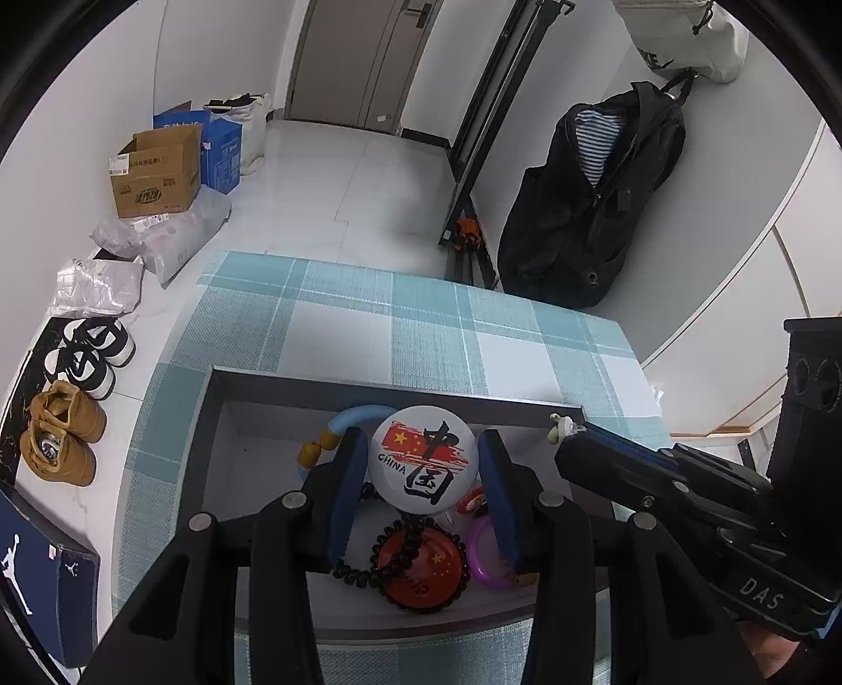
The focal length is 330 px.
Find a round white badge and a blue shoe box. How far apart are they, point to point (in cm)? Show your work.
Round white badge: at (422, 452), depth ≈ 11.8 cm
Blue shoe box: at (220, 134), depth ≈ 75.3 cm
Gap across the image ≈ 105.8 cm
Depth gap = 75.3 − 11.8 = 63.5 cm
Straight-line distance = √(gap across the image² + depth gap²) = √(105.8² + 63.5²) = 123.4 cm
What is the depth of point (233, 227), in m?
0.89
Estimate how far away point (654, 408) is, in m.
0.28
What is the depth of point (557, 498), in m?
0.08
